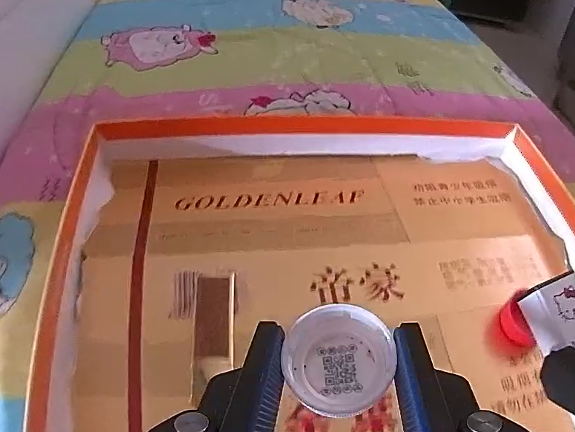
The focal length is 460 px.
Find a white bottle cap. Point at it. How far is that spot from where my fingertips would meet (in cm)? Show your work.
Where the fingertips would meet: pixel (341, 336), depth ≈ 13.1 cm
White bottle cap: pixel (340, 358), depth ≈ 12.1 cm
Forward = object depth - fingertip depth = 12.1 - 13.1 = -1.0 cm
Right of the fingertips ≈ 0.0 cm
Down from the fingertips ≈ 0.4 cm
Straight-line distance = √(forward² + right² + down²) = √((-1.0)² + 0.0² + 0.4²) = 1.1 cm
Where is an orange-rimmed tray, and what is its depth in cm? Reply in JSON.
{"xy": [306, 129], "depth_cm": 29.3}
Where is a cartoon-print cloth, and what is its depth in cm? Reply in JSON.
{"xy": [276, 56], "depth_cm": 41.3}
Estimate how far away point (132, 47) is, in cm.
39.9
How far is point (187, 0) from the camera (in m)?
0.507
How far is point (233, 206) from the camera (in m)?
0.262
